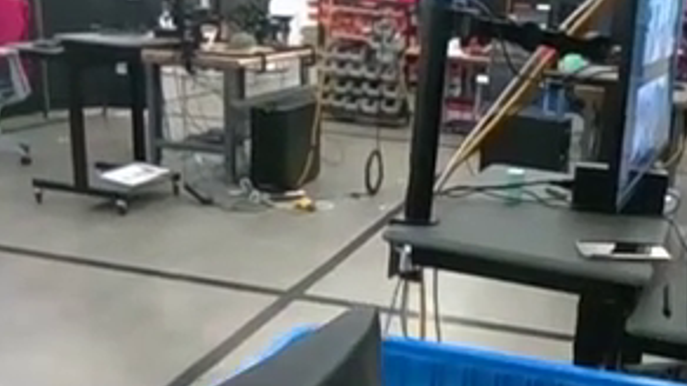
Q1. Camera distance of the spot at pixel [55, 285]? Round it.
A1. That's 122 in.

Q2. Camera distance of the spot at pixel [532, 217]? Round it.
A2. That's 52 in.

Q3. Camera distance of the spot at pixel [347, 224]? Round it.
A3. That's 142 in.

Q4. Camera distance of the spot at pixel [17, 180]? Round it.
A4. That's 165 in.

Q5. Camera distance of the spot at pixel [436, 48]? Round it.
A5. That's 48 in.

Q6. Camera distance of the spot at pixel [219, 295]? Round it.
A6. That's 118 in.

